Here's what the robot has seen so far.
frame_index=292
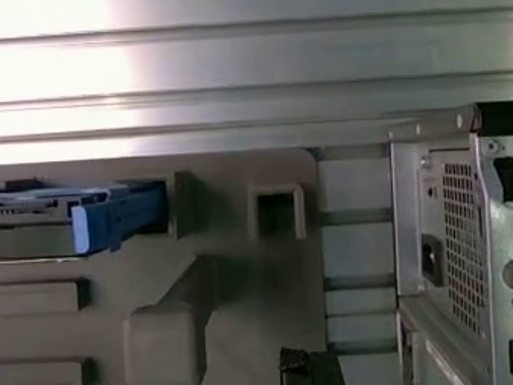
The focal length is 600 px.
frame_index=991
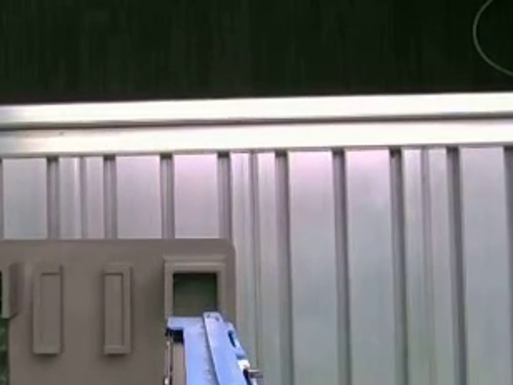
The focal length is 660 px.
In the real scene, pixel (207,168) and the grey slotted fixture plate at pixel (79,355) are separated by 15 cm, point to point.
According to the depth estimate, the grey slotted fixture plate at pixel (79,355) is 43 cm from the camera.
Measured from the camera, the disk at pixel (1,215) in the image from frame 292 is 22 cm away.
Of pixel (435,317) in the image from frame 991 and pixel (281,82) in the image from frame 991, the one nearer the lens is pixel (435,317) in the image from frame 991.
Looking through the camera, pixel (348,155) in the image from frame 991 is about 47 cm away.
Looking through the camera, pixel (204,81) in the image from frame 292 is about 37 cm away.
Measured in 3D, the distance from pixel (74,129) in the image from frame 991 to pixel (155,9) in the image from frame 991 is 89 cm.
